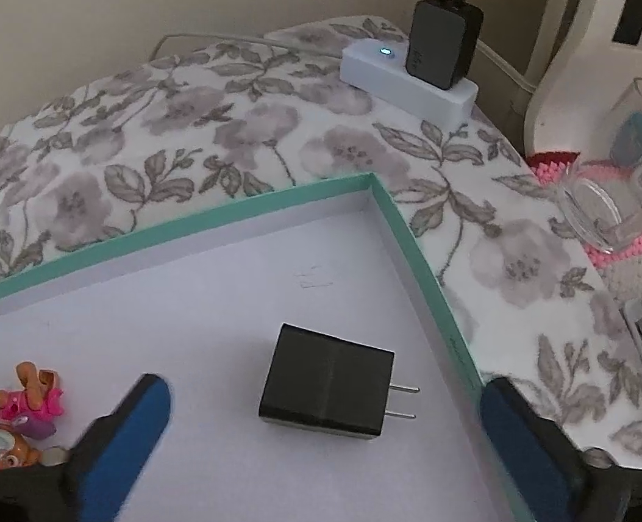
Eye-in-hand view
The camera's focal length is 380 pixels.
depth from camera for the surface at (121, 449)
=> It's roughly 0.072 metres from the lens.
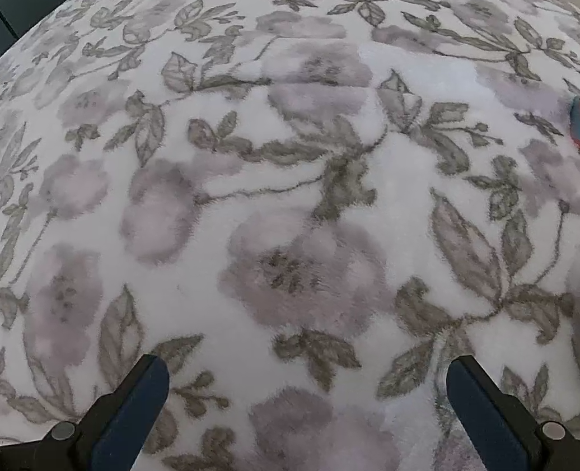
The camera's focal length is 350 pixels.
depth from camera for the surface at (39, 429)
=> It's roughly 0.129 metres from the lens.
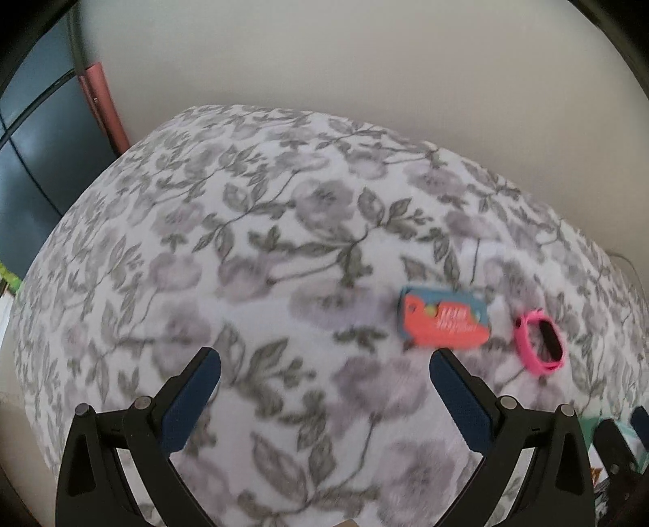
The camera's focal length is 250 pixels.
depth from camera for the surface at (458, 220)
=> It's roughly 0.227 metres from the lens.
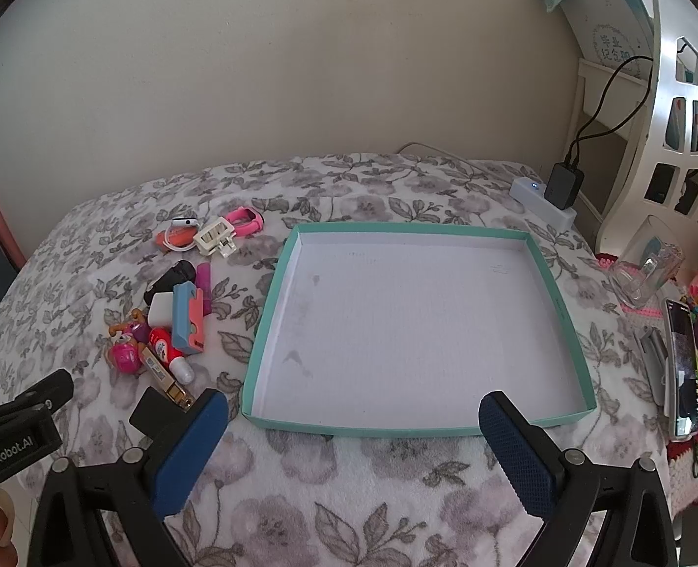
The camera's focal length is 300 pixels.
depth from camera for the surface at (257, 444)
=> It's roughly 0.211 metres from the lens.
